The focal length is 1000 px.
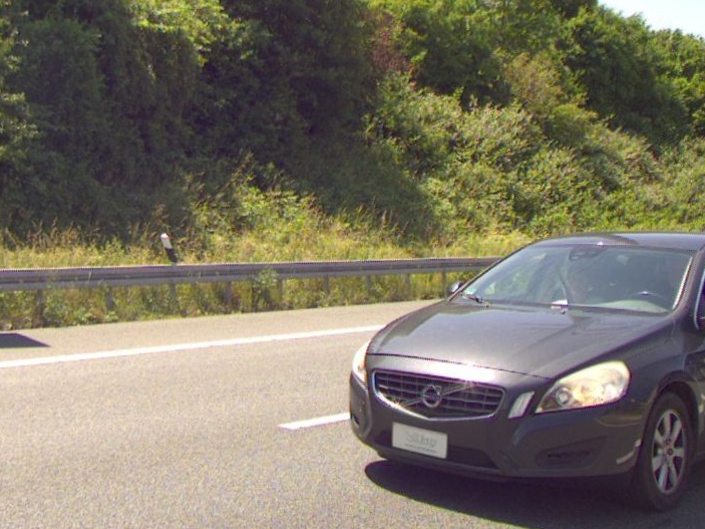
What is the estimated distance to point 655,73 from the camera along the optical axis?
178 ft

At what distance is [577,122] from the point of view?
39.4m

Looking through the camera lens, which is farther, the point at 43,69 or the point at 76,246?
the point at 43,69

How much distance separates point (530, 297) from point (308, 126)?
83.4ft

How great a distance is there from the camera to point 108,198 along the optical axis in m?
20.3

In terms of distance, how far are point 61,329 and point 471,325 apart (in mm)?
8352

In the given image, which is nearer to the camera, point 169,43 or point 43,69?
point 43,69

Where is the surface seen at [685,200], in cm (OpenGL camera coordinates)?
(1267, 247, -4212)

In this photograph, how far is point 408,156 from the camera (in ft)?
103

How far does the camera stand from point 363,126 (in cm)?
3247

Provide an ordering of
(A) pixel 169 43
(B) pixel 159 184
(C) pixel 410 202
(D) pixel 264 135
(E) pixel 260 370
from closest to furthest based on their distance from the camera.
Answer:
(E) pixel 260 370 → (B) pixel 159 184 → (A) pixel 169 43 → (D) pixel 264 135 → (C) pixel 410 202

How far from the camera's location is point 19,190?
60.9 feet

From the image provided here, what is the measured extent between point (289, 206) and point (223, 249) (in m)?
4.09

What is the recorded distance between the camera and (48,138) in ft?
65.1

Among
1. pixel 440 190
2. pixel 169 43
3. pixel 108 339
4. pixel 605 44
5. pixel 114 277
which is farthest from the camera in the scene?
pixel 605 44

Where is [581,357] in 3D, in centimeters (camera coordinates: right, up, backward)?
(114, -46, -550)

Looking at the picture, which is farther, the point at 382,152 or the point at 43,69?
the point at 382,152

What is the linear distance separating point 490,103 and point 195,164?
52.3 feet

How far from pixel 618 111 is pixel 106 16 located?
32759 mm

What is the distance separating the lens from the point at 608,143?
4490cm

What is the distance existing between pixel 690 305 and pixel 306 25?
22.6 m

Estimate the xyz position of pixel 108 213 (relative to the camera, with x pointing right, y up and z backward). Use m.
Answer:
(-4.93, 0.98, -19.79)

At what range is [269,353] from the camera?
37.1 ft
